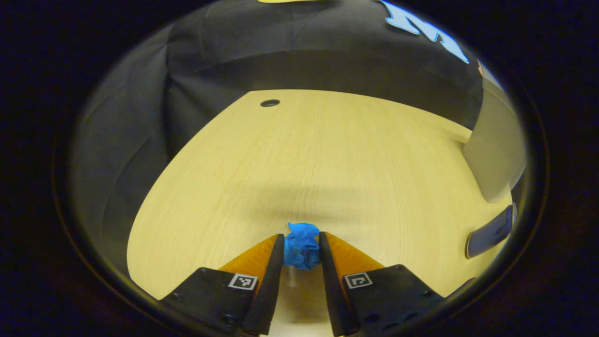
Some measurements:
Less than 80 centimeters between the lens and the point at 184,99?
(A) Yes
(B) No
(A) Yes
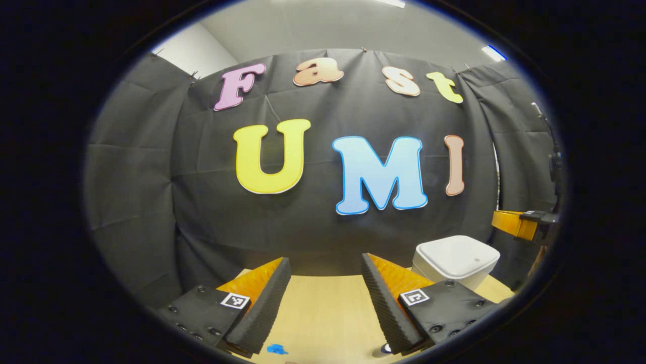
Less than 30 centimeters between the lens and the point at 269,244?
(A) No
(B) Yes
(A) No
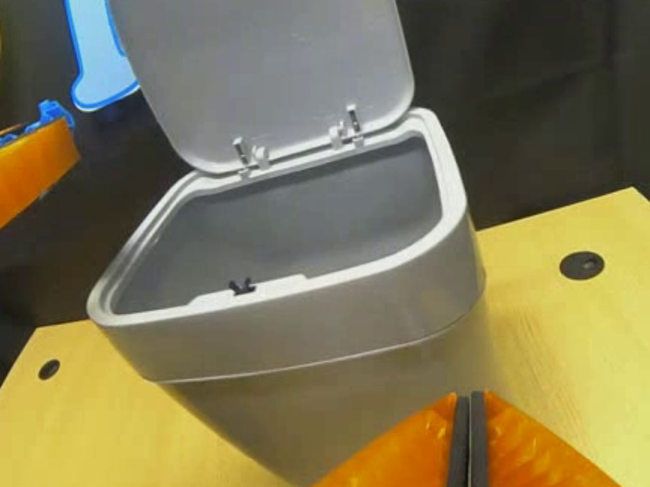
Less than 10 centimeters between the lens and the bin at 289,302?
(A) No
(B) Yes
(A) No
